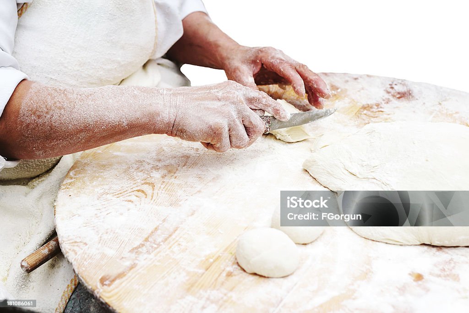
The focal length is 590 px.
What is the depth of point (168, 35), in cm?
107.1
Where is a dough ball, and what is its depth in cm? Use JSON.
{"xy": [267, 253], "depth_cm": 70.0}
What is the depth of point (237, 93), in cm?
85.3
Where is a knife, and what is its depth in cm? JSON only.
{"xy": [295, 119], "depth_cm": 93.1}
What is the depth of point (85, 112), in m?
0.769
